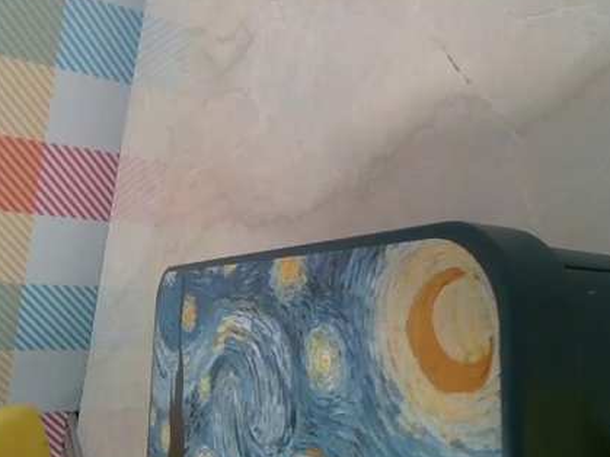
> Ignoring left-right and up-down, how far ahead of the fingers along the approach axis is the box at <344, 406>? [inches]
0.7
